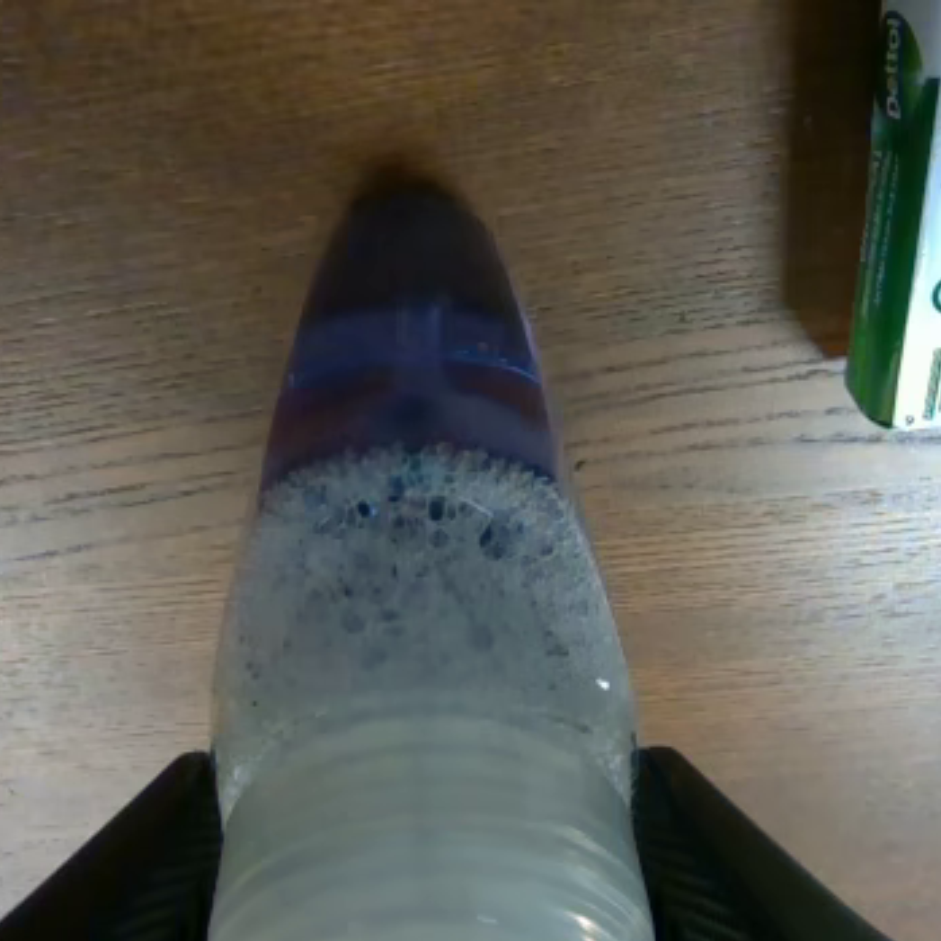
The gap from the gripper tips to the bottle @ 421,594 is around 3 centimetres.
